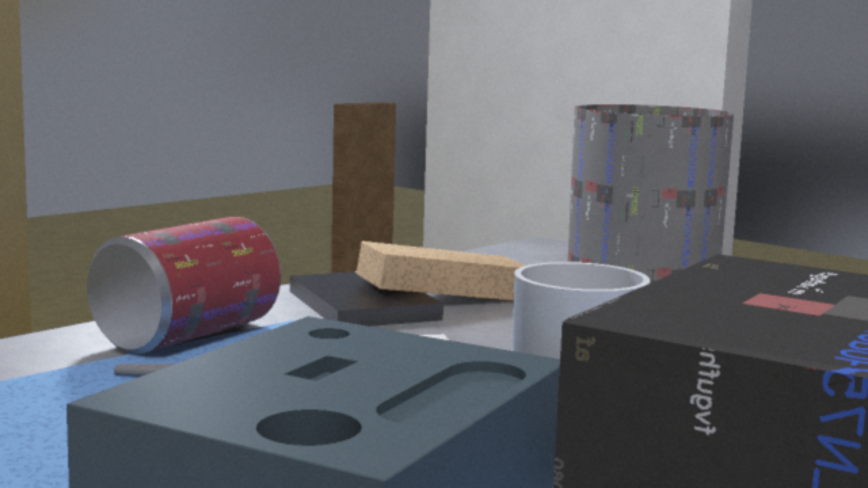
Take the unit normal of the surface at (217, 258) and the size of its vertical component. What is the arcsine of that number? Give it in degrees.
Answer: 34
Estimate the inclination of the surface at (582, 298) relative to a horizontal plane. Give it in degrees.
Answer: 89
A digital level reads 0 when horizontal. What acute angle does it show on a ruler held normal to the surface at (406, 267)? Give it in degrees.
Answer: 0
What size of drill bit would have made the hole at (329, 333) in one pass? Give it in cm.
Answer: 2
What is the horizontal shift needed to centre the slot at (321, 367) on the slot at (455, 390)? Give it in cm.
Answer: 6
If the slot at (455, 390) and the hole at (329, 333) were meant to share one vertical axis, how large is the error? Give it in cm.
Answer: 10
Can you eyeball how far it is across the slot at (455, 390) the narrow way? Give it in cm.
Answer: 4
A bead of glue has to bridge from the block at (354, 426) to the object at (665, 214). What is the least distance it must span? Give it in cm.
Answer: 26
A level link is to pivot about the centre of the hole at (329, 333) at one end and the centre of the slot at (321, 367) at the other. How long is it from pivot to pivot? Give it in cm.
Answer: 6
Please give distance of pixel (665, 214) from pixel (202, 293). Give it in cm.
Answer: 31
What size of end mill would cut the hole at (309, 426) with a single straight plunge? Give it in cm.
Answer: 4
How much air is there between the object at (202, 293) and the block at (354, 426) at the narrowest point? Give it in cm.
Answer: 13
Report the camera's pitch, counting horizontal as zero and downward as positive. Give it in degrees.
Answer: 11
